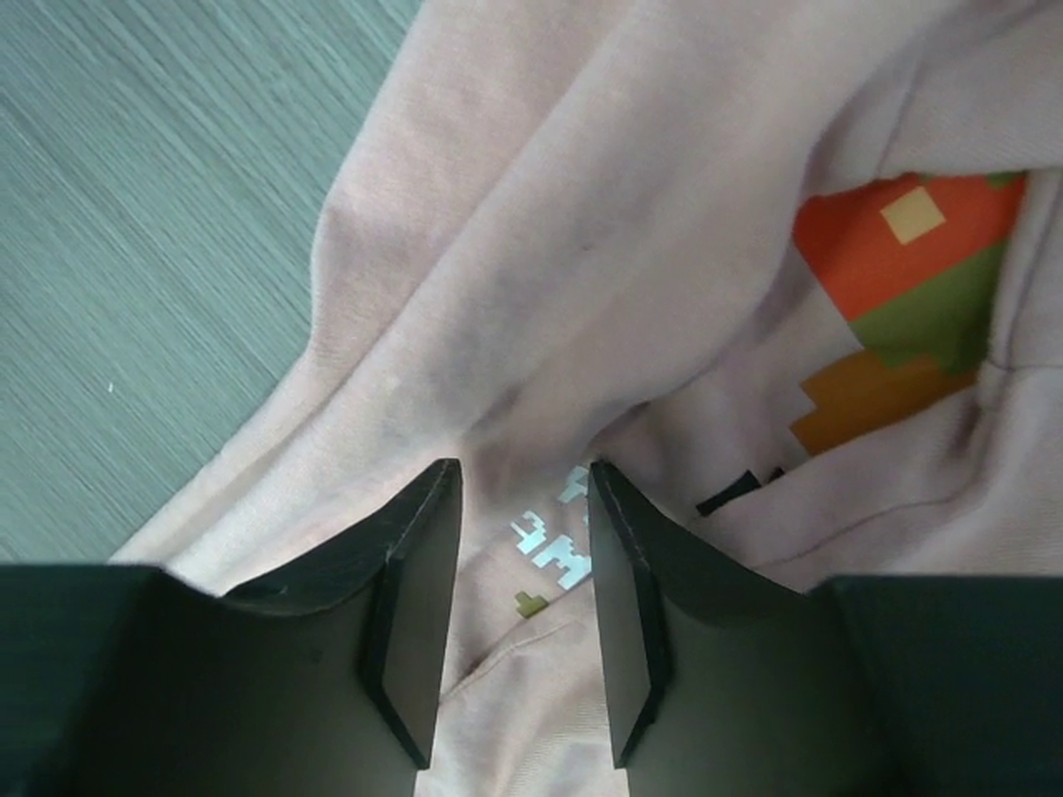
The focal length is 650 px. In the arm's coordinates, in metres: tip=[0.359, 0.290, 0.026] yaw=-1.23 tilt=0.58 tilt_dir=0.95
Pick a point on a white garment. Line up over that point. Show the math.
White garment: pixel (555, 266)
Where the gripper would land: (521, 476)
Error right in the picture ≈ 0.012 m
Error up in the picture ≈ 0.051 m
Picture right, in the arm's axes = (cos(yaw), sin(yaw)) = (cos(-1.23), sin(-1.23)) = (0.334, -0.942)
Picture up, in the arm's axes = (-sin(yaw), cos(yaw)) = (0.942, 0.334)
Move = error right × picture right + error up × picture up = 0.012 × (0.334, -0.942) + 0.051 × (0.942, 0.334) = (0.052, 0.006) m
Goal = tip + move = (0.359, 0.290) + (0.052, 0.006) = (0.411, 0.296) m
Length of the move = √(0.052² + 0.006²) = 0.052 m
Lined up before moving (within 0.02 m)? 0.052 ≥ 0.02, so no
